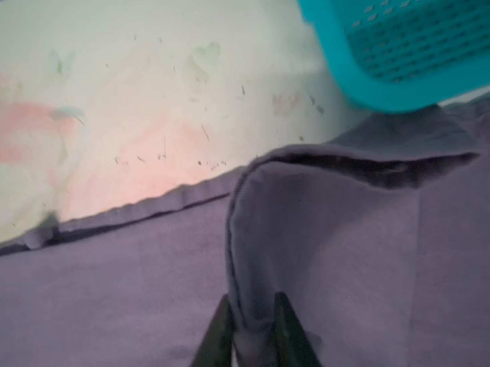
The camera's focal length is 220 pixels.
Is the separation between the teal basket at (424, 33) and the tool tip below 0.19 m?
no

